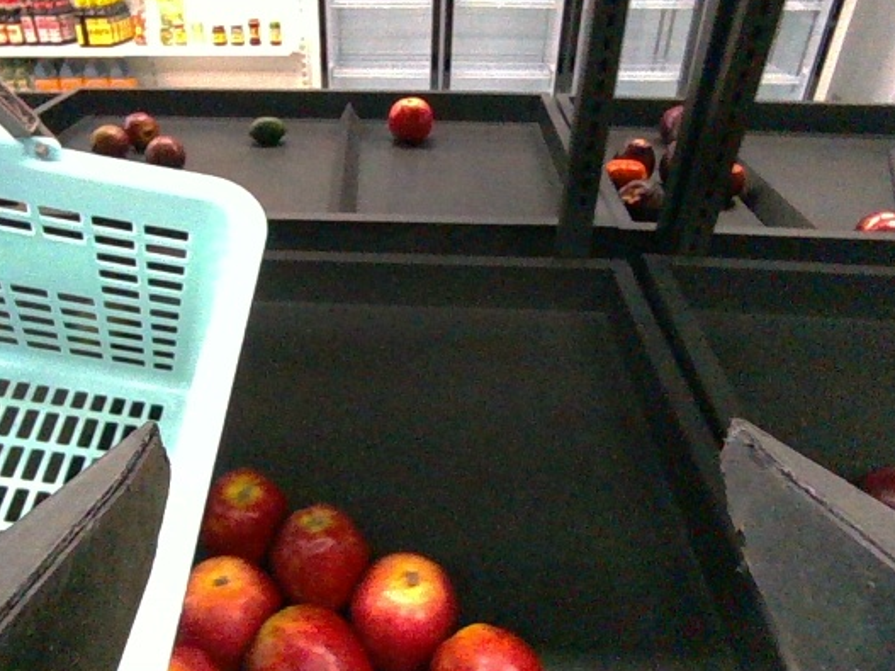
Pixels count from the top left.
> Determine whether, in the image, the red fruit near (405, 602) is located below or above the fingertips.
below
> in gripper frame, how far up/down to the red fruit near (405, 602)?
36.0 centimetres down
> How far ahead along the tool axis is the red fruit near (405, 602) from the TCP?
about 22.5 centimetres
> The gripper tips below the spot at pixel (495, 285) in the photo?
yes
